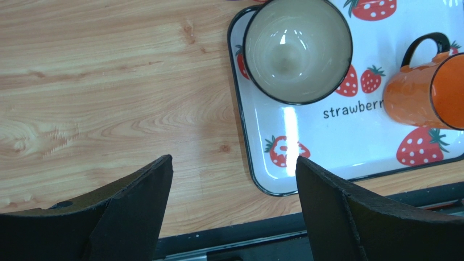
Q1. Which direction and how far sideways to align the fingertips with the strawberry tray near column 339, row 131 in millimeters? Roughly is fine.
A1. From here, 154 millimetres to the right.

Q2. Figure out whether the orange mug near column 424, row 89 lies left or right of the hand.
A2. Right, judging by the image.

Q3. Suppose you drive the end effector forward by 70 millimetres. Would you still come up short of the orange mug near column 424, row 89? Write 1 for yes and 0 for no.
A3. 1

